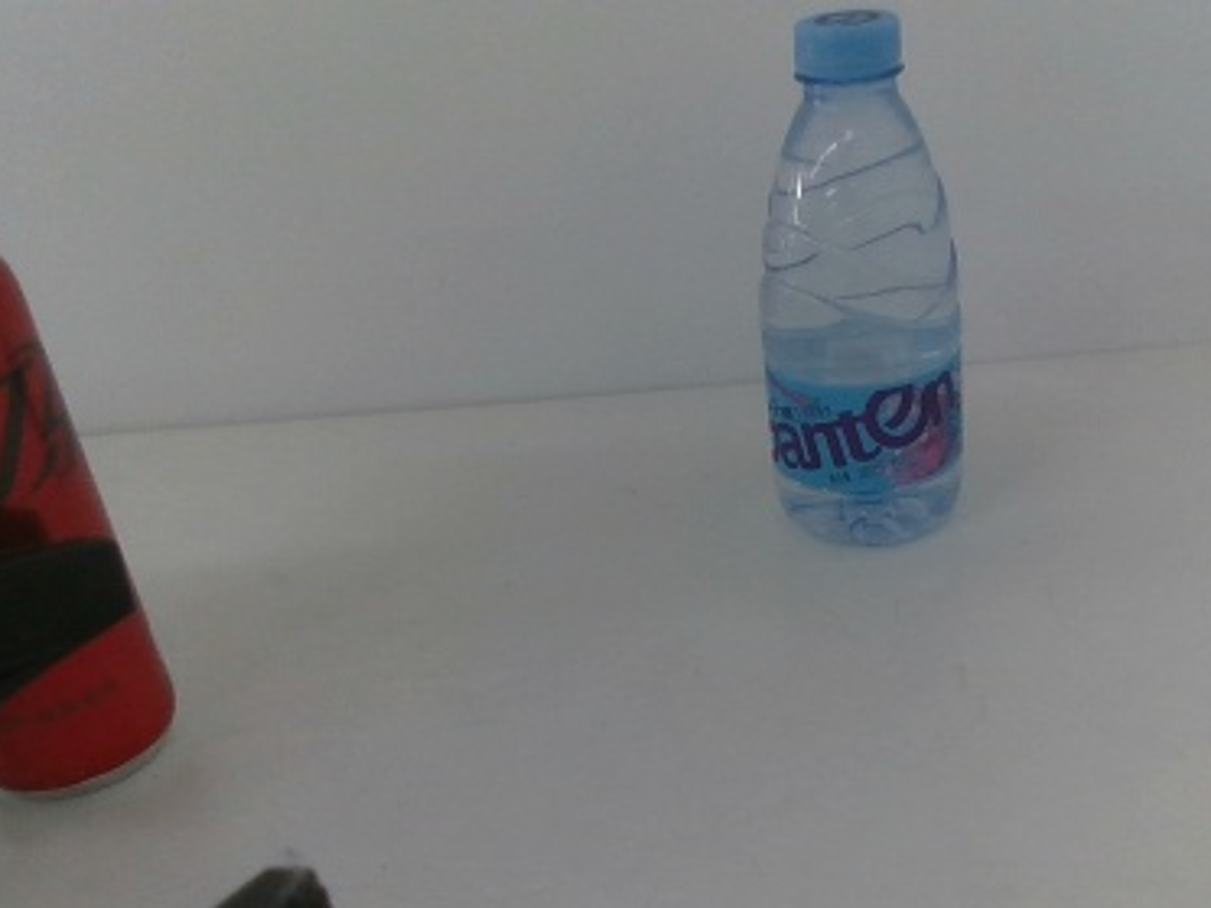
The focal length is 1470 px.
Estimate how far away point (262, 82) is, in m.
0.57
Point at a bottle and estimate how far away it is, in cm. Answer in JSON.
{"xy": [857, 248], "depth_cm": 44.4}
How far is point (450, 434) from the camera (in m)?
0.61
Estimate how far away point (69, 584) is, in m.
0.36
